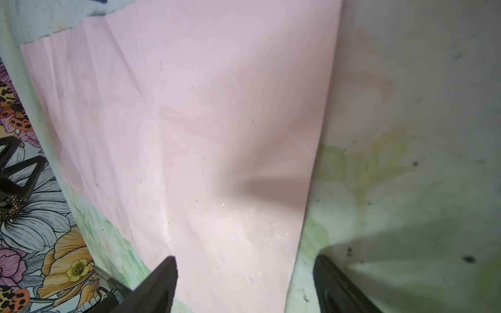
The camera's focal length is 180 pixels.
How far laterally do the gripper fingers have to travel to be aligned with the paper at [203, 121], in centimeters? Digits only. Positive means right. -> -2.6
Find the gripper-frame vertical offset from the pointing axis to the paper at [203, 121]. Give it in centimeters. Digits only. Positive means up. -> +6.0
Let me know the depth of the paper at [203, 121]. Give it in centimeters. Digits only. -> 11.2
